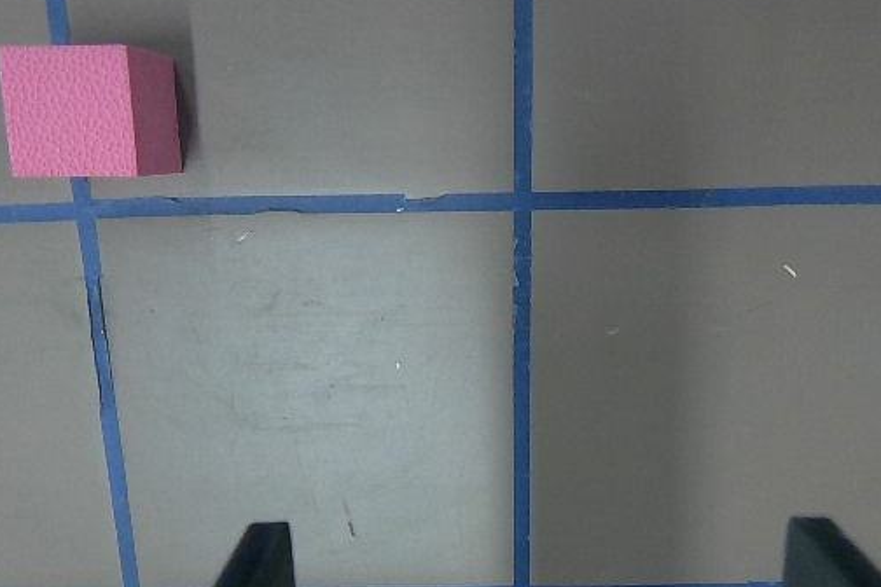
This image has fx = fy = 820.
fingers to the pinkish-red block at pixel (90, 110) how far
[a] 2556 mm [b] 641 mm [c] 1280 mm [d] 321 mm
d
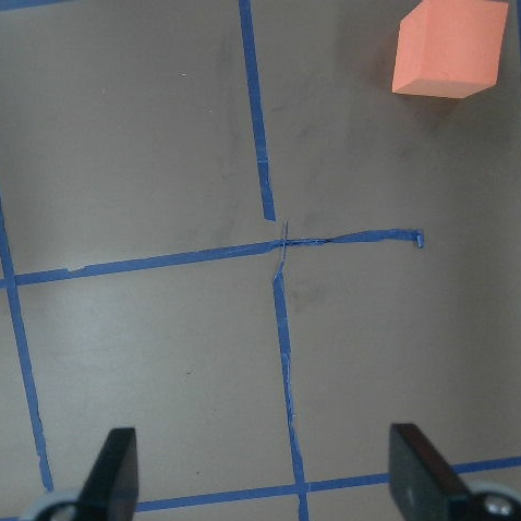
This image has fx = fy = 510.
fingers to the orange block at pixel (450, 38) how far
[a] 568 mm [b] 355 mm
b
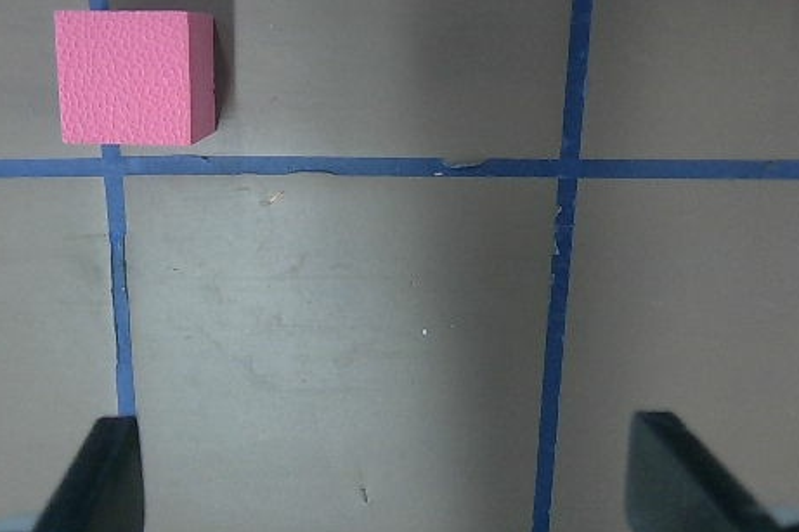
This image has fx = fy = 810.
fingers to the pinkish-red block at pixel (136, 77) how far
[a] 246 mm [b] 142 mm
a
